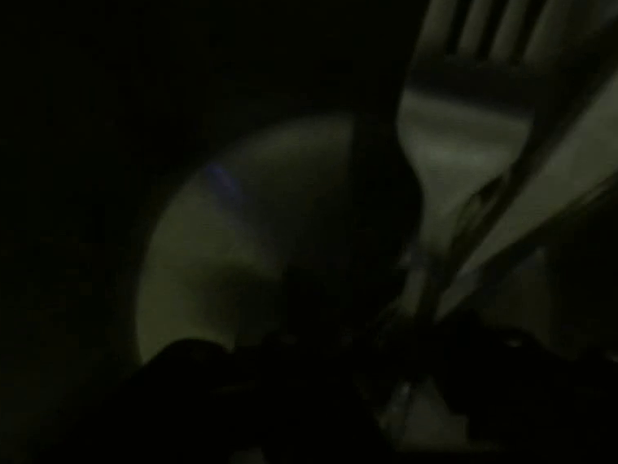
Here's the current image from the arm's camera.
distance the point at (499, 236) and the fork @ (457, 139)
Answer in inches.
0.9 inches.
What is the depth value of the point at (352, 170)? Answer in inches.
6.6 inches.
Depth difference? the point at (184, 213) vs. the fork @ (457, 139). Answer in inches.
1.6 inches.
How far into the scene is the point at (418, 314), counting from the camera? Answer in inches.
5.5 inches.
